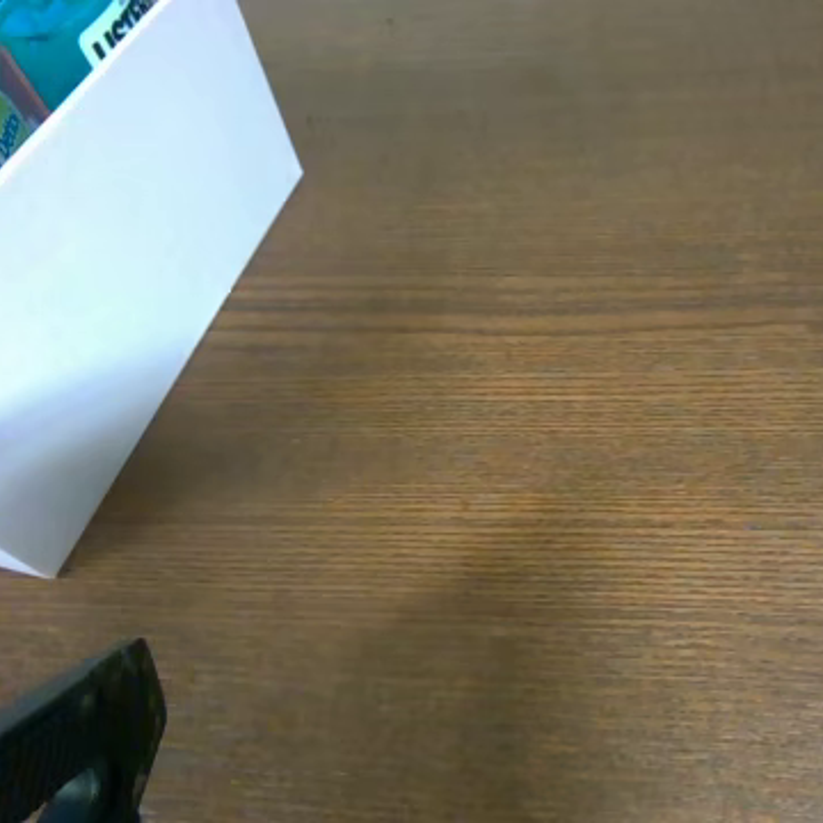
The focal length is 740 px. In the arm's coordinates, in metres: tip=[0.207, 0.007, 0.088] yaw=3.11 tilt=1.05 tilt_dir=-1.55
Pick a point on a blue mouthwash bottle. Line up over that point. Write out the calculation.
Blue mouthwash bottle: at (58, 35)
Going straight down, the gripper lands at: (552, 796)
Error right in the image ≈ -0.129 m
Error up in the image ≈ 0.174 m
Image right, in the arm's axes = (cos(yaw), sin(yaw)) = (cos(3.11), sin(3.11)) = (-1.000, 0.032)
Image up, in the arm's axes = (-sin(yaw), cos(yaw)) = (-0.032, -1.000)
Move = error right × image right + error up × image up = -0.129 × (-1.000, 0.032) + 0.174 × (-0.032, -1.000) = (0.123, -0.178) m
Goal = tip + move = (0.207, 0.007) + (0.123, -0.178) = (0.330, -0.171) m
Distance to move = √(0.123² + (-0.178)²) = 0.216 m
Lined up to begin with (within 0.02 m)? 0.216 ≥ 0.02, so no
